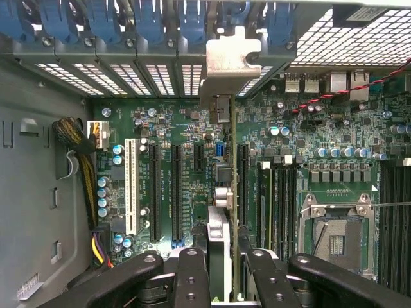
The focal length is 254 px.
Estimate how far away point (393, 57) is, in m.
0.192
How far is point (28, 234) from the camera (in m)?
0.151
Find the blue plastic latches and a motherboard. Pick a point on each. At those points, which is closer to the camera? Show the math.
Blue plastic latches: at (148, 19), depth ≈ 11.5 cm
Motherboard: at (187, 128), depth ≈ 24.0 cm
Depths: 11.5 < 24.0
Closer to the camera: blue plastic latches
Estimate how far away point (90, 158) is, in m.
0.232
